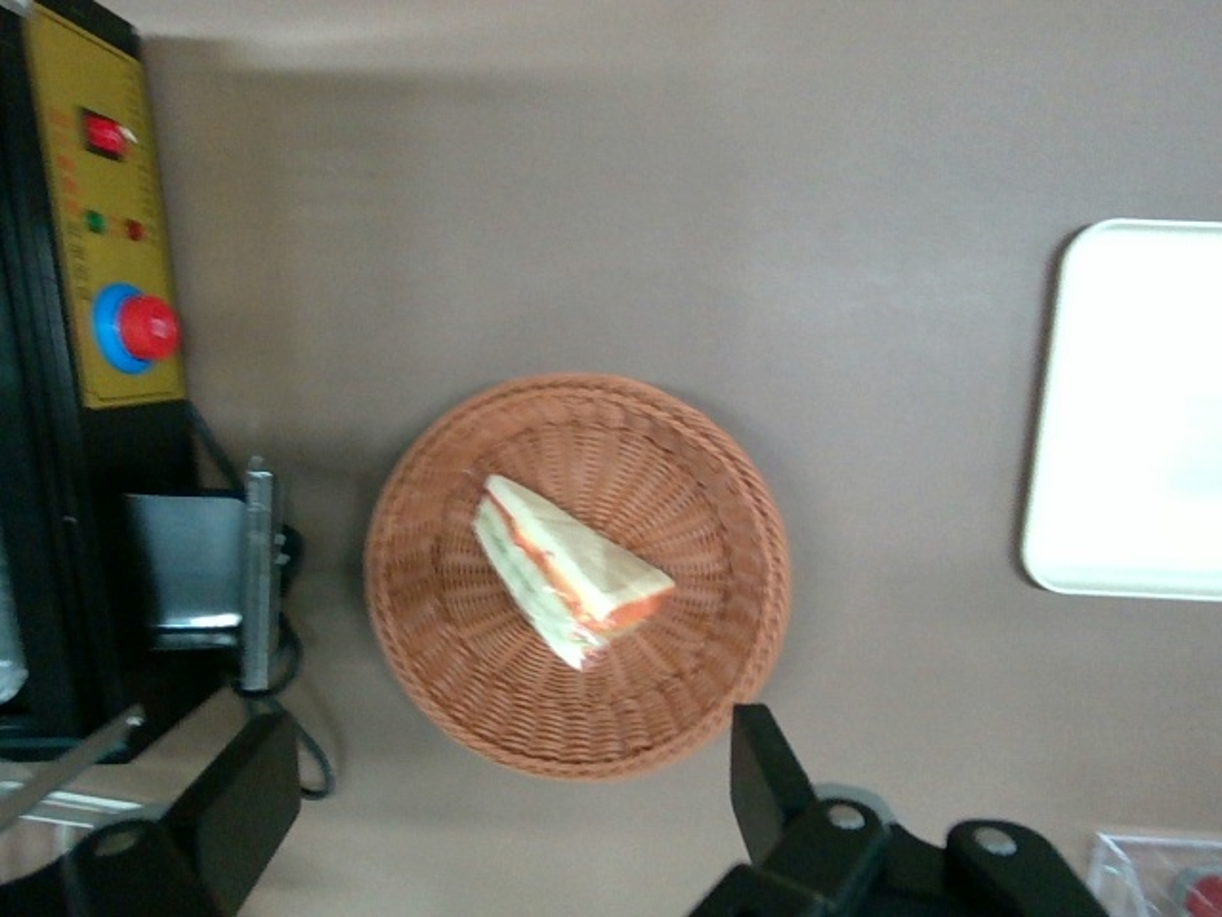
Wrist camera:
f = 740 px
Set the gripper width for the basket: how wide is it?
about 0.292 m
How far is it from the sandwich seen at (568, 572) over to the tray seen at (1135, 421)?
about 0.420 m
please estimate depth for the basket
about 0.545 m
